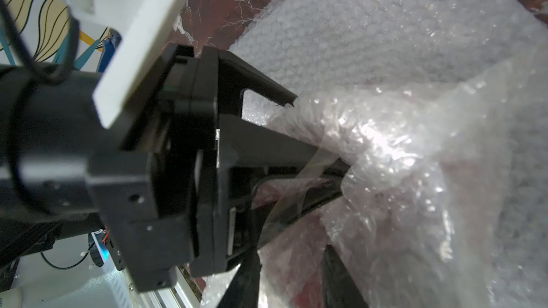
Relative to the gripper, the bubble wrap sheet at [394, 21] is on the right.
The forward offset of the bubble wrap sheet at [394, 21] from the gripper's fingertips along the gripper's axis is 126 mm.
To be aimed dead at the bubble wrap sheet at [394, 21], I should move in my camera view up.
